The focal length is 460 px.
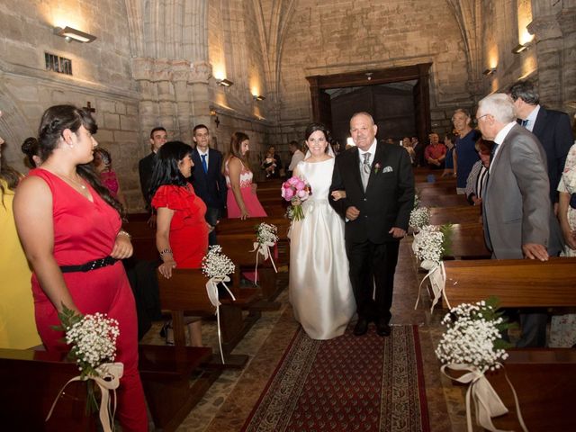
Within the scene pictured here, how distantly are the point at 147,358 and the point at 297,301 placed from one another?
1.66 meters

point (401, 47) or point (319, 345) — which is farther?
point (401, 47)

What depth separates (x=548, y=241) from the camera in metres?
2.82

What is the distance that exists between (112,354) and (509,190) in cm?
246

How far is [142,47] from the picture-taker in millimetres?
9914

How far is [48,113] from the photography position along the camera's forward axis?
2150 millimetres

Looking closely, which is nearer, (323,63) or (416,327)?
(416,327)

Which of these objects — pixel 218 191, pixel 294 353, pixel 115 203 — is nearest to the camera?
pixel 115 203

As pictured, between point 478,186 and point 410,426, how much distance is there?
3.04 metres

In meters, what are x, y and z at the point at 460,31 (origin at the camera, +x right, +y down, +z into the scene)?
(6.42, -6.86, 17.06)

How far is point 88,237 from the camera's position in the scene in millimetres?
2215

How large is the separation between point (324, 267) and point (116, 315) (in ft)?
7.47

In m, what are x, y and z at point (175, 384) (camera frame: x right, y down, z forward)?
(-0.74, 1.12, 3.04)

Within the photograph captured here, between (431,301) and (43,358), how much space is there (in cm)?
382

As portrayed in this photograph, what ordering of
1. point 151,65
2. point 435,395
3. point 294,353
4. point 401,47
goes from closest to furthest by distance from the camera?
point 435,395
point 294,353
point 151,65
point 401,47

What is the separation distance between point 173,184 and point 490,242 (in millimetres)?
2323

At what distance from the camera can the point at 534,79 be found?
1048 cm

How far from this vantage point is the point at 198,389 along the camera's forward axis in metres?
3.33

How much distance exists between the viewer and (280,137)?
62.0 ft

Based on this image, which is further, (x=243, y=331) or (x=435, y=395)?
(x=243, y=331)

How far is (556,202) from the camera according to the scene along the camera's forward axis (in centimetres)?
384

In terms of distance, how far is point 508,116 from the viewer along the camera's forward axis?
290 centimetres

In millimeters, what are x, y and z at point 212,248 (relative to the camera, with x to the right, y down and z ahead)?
(-574, 251, 3498)
